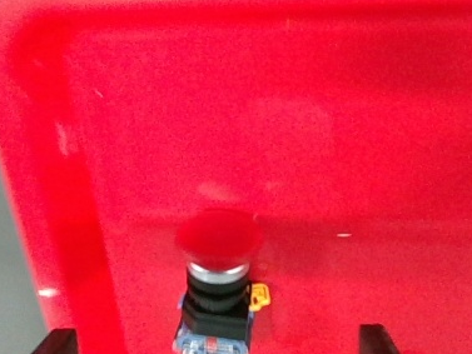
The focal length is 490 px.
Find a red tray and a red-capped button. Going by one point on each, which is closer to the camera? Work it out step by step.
Red tray: at (425, 120), depth ~ 20.7 cm
Red-capped button: at (218, 239), depth ~ 23.5 cm
Comparison: 20.7 < 23.5
Closer: red tray
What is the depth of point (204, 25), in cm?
19.8
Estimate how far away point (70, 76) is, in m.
0.21
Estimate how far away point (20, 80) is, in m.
0.20
